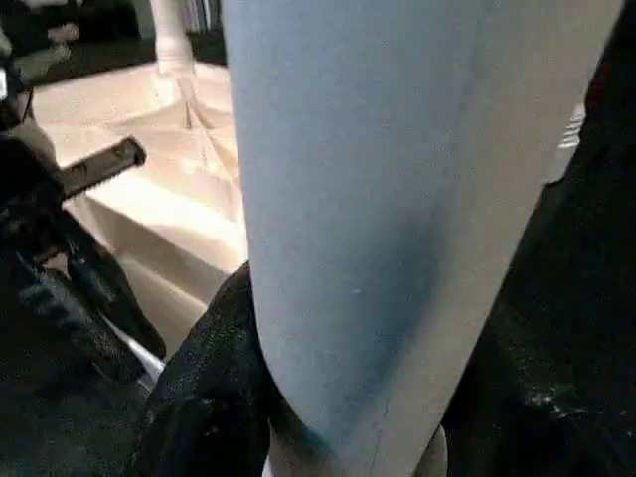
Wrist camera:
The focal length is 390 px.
depth check: the spot at pixel (354, 196) vs the spot at pixel (280, 411), which is farther the spot at pixel (280, 411)
Quick check: how far is the spot located at (397, 200) from the spot at pixel (280, 411)? about 0.052 m
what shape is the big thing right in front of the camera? it's a long rounded shape that gets narrower toward the bottom.
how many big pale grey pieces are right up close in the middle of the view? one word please one
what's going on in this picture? a big pale tapered piece fills the middle of the view between dark gripper parts, with a white plastic-looking object and some black mechanical parts off to the left.
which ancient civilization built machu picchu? machu picchu was built by the inca.
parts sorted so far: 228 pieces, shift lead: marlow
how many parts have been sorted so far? 228 pieces have been sorted so far.
Which one is more in the foreground, the spot located at (397, 200) or the spot at pixel (349, 438)? the spot located at (397, 200)
